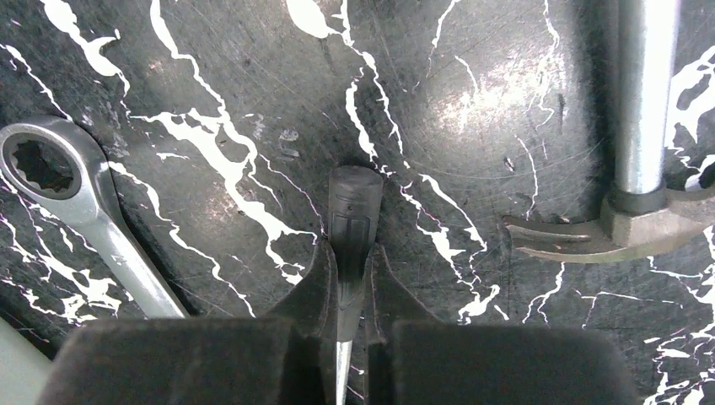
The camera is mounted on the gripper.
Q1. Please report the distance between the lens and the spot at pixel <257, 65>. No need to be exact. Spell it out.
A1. one hundred seventeen millimetres

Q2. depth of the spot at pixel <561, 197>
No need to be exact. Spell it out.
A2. one hundred thirty-five millimetres

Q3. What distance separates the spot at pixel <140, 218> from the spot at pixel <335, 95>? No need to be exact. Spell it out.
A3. ninety-six millimetres

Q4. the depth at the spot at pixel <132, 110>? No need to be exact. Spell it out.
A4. one hundred twenty-six millimetres

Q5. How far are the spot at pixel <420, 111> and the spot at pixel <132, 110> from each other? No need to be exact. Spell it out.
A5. ninety-nine millimetres

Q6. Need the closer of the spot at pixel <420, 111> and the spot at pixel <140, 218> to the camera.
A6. the spot at pixel <420, 111>

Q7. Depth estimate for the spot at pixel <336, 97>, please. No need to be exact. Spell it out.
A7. one hundred twenty millimetres

